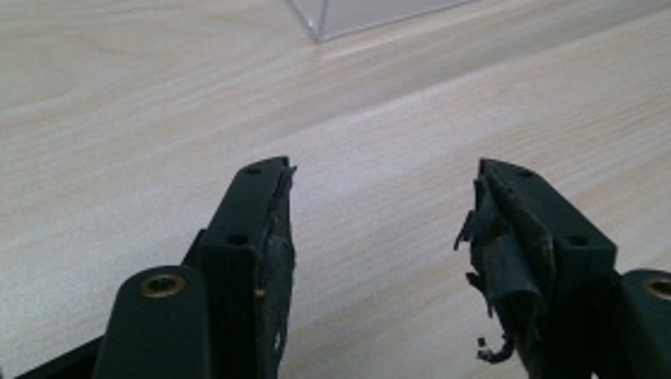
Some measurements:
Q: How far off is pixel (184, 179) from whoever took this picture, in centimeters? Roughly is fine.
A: 16 cm.
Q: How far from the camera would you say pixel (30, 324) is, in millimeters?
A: 128 mm.
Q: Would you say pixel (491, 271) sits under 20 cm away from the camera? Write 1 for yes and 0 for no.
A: 1
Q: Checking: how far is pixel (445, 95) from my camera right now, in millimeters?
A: 189 mm.
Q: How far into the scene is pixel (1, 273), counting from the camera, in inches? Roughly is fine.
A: 5 in.
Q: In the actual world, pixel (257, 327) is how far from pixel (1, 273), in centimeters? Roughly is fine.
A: 9 cm.
